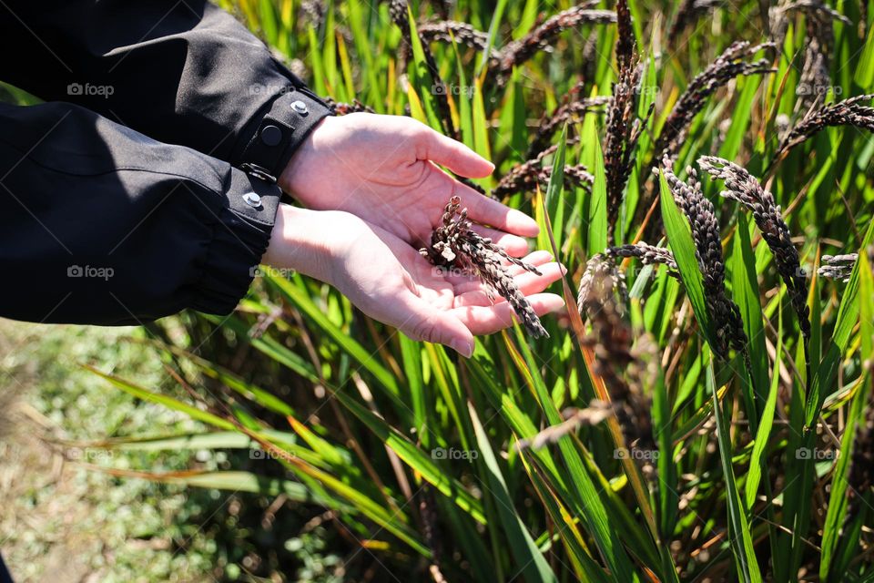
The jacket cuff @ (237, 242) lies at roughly 0.542m from the camera.
